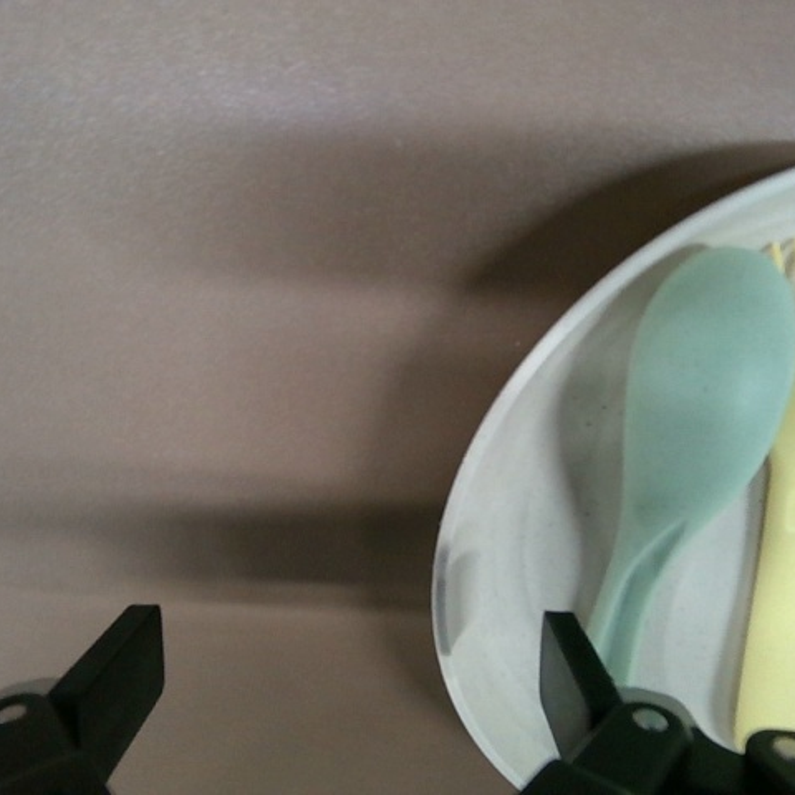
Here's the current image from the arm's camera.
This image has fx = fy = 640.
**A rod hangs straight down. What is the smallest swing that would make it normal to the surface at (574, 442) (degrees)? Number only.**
2

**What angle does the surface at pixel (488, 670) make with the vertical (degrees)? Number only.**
51

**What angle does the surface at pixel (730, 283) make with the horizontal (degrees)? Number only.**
30

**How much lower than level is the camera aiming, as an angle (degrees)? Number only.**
70

